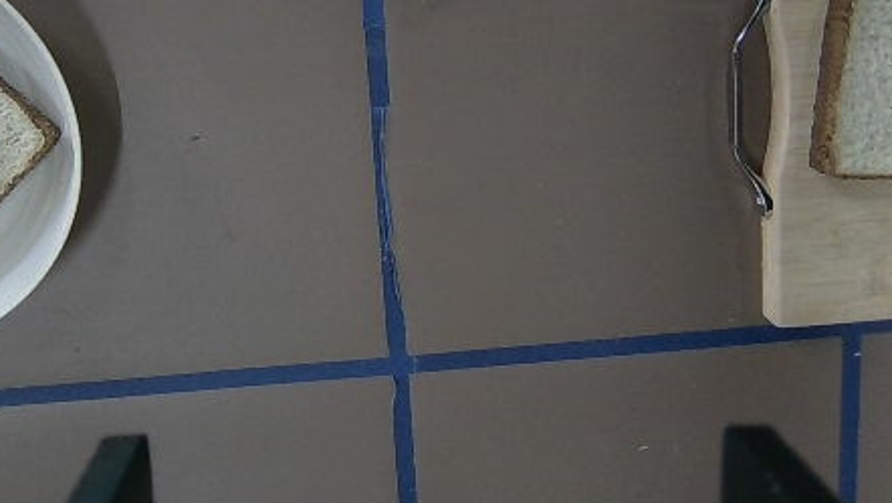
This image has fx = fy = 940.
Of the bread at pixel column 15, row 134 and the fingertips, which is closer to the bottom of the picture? the fingertips
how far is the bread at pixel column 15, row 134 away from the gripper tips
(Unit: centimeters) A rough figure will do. 34
